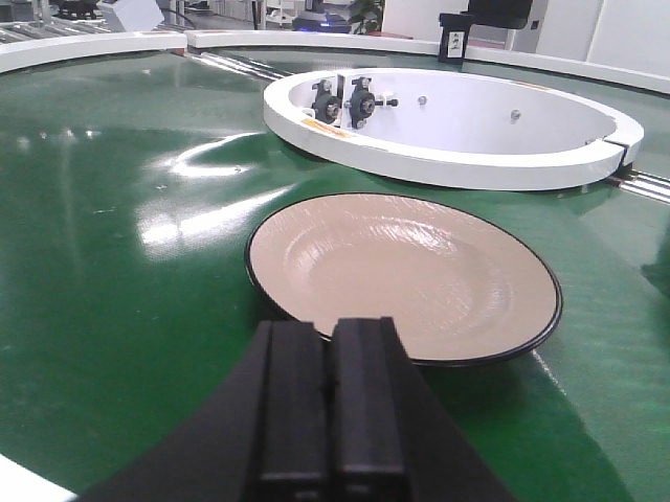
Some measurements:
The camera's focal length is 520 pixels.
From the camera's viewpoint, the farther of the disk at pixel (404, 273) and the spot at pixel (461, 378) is the disk at pixel (404, 273).
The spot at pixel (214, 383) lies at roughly 303 millimetres from the camera.
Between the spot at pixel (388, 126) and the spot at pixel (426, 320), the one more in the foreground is the spot at pixel (426, 320).
